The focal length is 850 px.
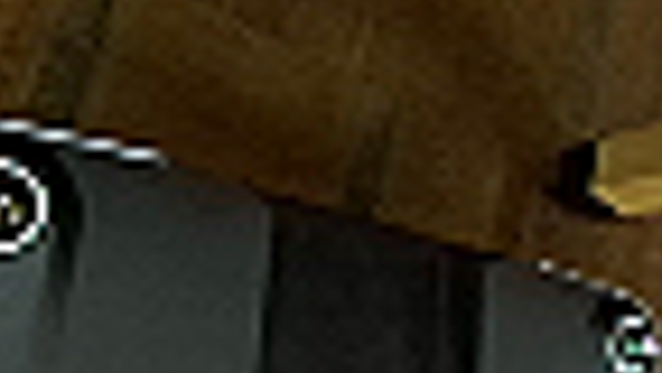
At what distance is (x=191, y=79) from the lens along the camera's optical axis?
89.9cm

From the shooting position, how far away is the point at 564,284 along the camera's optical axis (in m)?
0.740

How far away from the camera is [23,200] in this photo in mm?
534

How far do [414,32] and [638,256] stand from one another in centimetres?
46.5

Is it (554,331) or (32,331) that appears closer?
(32,331)

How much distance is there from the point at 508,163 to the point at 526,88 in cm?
10.9

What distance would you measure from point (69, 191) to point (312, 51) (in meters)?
0.462

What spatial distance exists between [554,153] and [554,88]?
0.294ft

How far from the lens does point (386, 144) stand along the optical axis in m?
1.000

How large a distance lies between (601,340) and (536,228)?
0.355m

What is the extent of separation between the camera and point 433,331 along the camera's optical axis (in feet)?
2.313

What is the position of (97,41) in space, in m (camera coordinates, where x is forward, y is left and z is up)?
(0.863, 0.211, 0.132)

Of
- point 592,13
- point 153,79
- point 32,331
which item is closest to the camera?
point 32,331

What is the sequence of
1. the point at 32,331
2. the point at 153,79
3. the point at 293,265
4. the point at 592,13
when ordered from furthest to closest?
the point at 592,13, the point at 153,79, the point at 293,265, the point at 32,331

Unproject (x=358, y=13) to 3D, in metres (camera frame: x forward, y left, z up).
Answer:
(1.007, -0.036, 0.197)

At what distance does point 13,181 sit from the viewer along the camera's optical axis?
1.748 ft

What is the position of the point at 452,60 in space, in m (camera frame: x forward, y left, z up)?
(1.060, -0.152, 0.156)

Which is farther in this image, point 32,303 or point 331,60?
point 331,60

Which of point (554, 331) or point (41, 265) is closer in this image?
point (41, 265)

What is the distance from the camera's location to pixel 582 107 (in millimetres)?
1155

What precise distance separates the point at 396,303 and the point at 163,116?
325 millimetres

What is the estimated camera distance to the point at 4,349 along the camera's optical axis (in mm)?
519

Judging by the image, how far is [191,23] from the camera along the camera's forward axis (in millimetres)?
908
